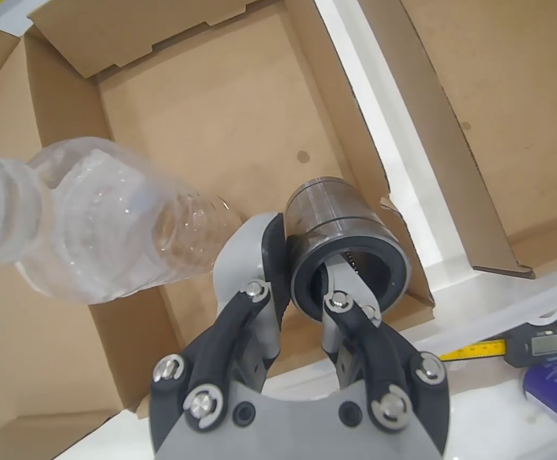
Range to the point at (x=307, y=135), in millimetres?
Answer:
224 mm
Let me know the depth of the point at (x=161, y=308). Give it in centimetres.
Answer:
23.2 cm
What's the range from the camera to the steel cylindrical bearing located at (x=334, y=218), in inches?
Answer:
4.7 in
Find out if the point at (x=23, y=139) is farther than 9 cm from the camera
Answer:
yes
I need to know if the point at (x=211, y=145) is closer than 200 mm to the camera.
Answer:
no
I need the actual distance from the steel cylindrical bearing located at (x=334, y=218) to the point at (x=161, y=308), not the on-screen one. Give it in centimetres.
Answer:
18.9 cm
